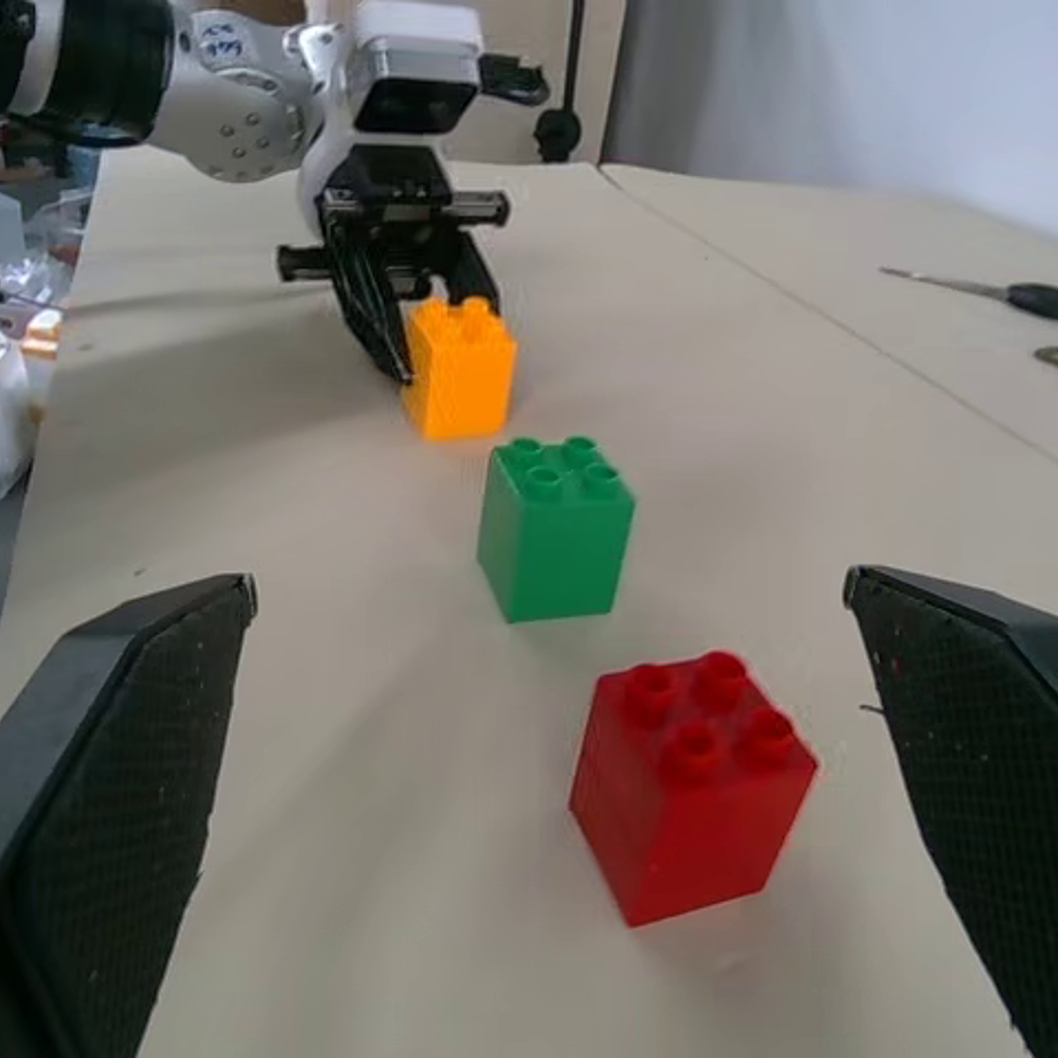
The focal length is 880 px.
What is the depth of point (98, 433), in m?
0.287
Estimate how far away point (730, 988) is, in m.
0.152
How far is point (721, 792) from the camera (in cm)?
14.4
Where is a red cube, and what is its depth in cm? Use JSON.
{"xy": [693, 781], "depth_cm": 14.4}
